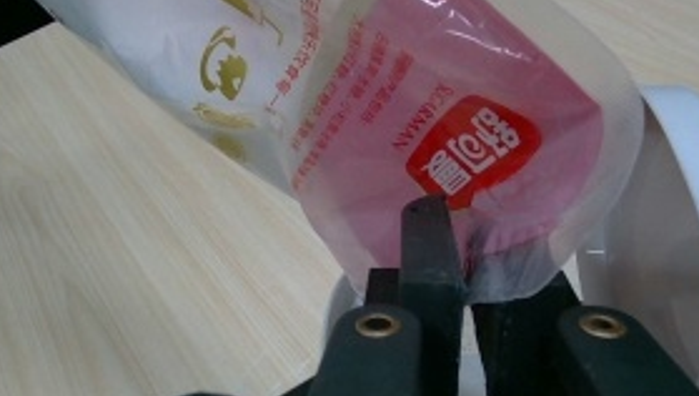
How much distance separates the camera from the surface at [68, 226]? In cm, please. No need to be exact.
37 cm
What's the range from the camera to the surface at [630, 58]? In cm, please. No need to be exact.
37 cm
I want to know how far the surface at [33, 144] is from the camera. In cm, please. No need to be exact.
44 cm
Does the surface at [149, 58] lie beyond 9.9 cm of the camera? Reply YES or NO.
YES
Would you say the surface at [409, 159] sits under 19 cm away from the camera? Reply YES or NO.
YES
